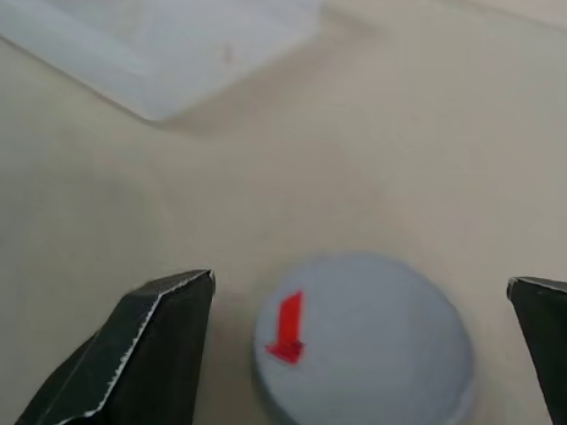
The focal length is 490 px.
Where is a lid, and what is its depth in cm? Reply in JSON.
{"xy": [363, 359], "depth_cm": 9.9}
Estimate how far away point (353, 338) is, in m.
0.102
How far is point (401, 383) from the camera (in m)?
0.096
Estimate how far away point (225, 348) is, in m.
0.104
